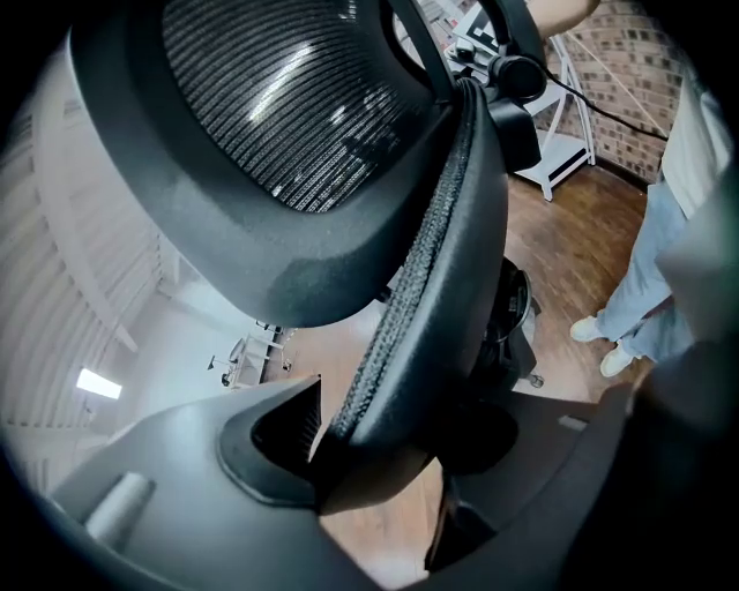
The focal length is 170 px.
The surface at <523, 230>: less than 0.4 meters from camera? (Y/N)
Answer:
N
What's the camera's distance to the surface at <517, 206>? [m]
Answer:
1.034
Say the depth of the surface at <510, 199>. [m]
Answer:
1.102
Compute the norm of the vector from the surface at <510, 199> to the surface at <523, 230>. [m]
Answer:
0.377
